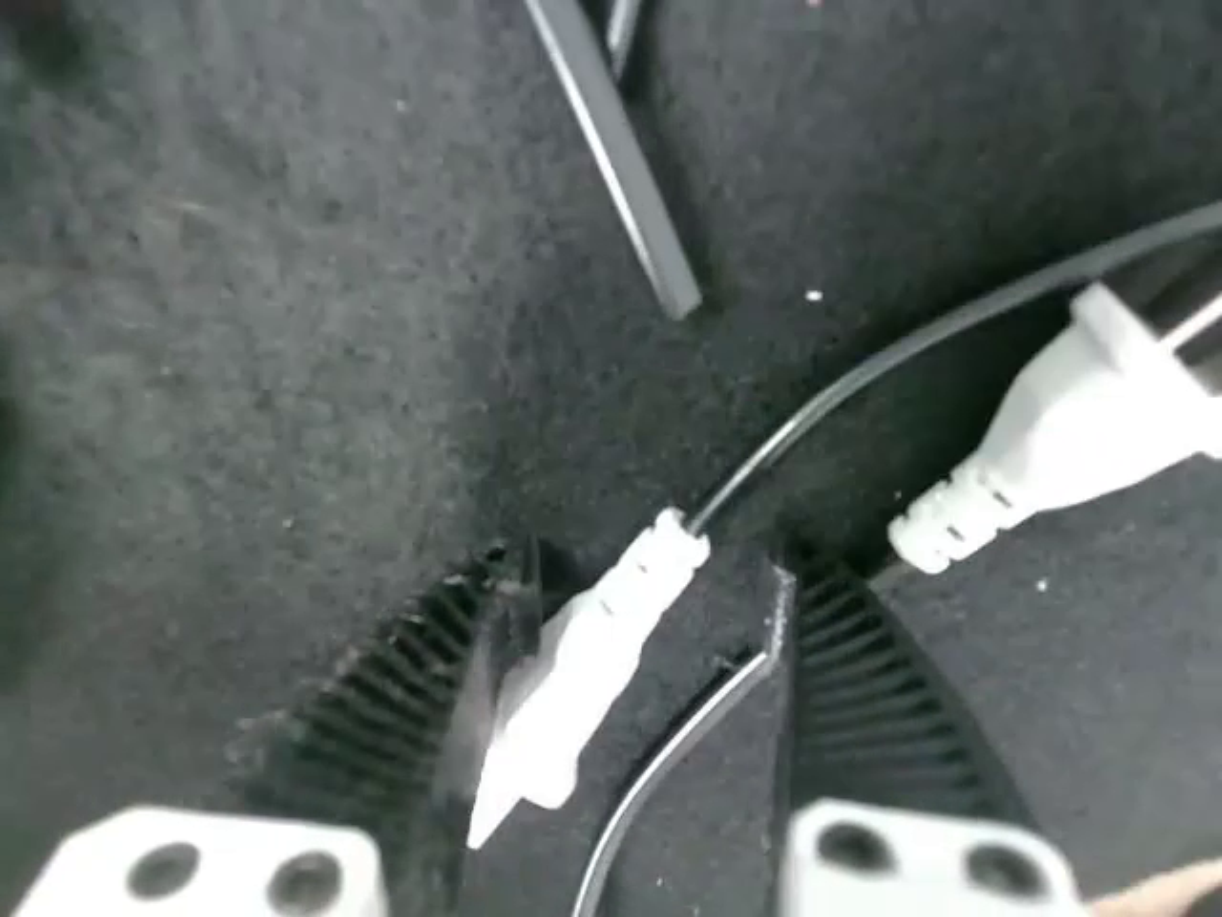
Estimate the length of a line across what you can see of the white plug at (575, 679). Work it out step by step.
Actual span ≈ 1.3 cm
Opposite edges: (536, 657), (614, 702)
Span in the image = √((614 − 536)² + (702 − 657)²) = 90 px
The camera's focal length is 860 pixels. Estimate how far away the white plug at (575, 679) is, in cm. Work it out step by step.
Distance = focal length × actual span ÷ span in the image = 860 × 1.3 ÷ 90 = 12.4 cm
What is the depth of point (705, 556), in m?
0.118
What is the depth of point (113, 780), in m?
0.139
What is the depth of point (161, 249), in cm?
9.2
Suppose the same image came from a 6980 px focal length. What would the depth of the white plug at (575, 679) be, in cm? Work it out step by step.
Distance = focal length × actual span ÷ span in the image = 6980 × 1.3 ÷ 90 = 100.8 cm
